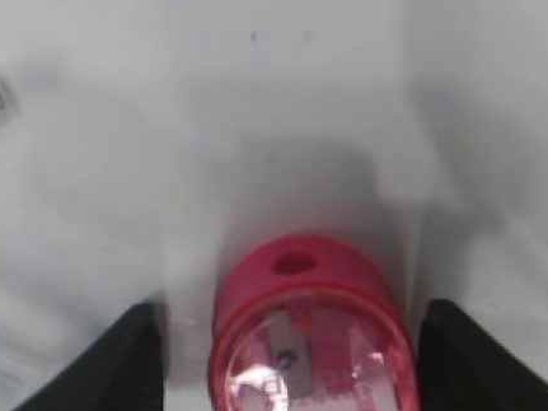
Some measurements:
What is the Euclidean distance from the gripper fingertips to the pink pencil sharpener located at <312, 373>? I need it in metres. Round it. 0.02
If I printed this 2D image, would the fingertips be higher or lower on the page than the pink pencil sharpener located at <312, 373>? higher
